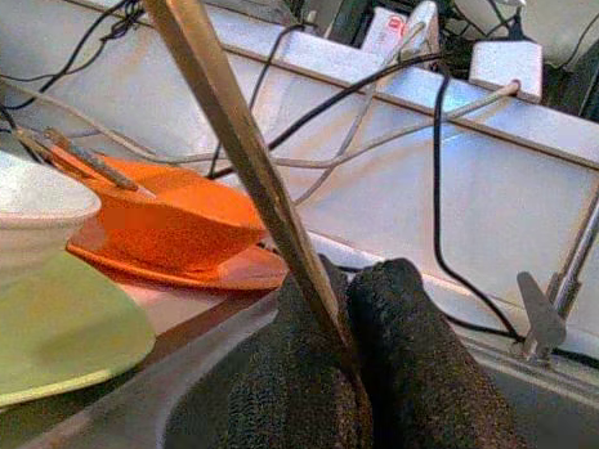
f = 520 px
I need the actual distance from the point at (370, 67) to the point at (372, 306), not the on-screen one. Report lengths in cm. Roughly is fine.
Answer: It comes to 49 centimeters.
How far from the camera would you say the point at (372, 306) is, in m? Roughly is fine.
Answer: That's 0.08 meters.
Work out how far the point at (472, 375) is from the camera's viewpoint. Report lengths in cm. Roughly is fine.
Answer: About 7 centimeters.
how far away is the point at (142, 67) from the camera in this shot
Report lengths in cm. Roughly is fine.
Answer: I'd say 61 centimeters.
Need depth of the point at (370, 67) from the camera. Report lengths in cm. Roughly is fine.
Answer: 53 centimeters from the camera.
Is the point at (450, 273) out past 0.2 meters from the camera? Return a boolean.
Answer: True
